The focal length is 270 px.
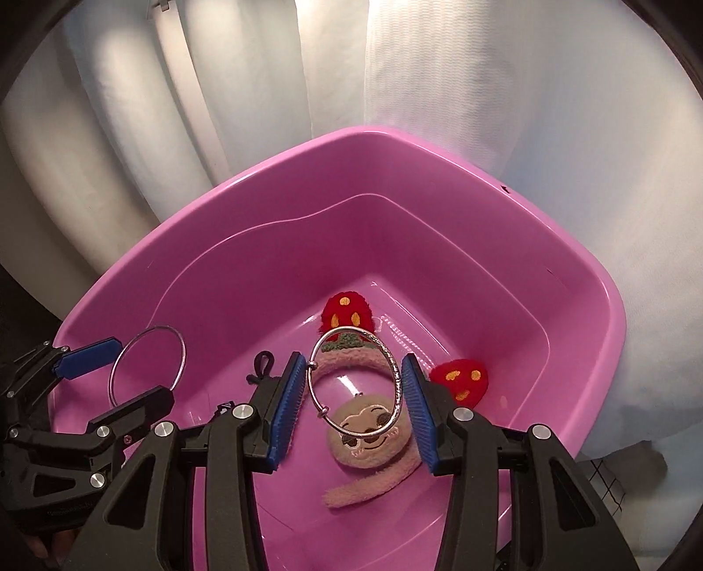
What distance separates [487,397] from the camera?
21.5 cm

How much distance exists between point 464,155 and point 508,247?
0.227 ft

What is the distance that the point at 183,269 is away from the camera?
0.593 ft

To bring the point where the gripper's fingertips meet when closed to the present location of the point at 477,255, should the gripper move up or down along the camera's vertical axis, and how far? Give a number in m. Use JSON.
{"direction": "up", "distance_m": 0.071}

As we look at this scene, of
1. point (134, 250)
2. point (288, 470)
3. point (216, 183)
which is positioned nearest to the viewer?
point (134, 250)

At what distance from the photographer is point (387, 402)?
226 mm

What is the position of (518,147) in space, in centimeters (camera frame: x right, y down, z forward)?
(11.6, -10.8, 14.2)

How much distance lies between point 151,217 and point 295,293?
311mm

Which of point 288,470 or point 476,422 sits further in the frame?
point 288,470

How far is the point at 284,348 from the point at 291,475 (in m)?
0.141

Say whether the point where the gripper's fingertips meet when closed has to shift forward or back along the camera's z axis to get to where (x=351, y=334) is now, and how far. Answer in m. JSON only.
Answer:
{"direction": "forward", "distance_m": 0.125}

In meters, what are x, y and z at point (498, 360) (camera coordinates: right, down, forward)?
(0.133, 0.054, 0.218)

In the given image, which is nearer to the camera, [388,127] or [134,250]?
[134,250]

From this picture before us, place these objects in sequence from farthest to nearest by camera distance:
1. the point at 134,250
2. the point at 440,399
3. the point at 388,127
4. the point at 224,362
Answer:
the point at 224,362 > the point at 388,127 > the point at 134,250 > the point at 440,399

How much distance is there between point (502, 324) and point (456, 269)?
60mm

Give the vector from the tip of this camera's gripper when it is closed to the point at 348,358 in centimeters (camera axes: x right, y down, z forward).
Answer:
(-0.6, 1.8, 12.8)

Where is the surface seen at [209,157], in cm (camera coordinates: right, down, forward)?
(-19.3, -19.3, 29.0)

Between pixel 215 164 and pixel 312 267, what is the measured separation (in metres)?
0.215

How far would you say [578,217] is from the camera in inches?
5.58

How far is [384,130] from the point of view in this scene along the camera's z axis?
7.34 inches

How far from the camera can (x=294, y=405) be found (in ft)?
0.306

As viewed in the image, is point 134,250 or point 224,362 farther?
point 224,362

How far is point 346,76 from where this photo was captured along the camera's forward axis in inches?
8.49

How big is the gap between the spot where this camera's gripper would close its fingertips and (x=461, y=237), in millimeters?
132

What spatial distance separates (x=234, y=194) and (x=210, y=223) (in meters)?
0.028

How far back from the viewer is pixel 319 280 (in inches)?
11.40

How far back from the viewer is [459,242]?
194 millimetres
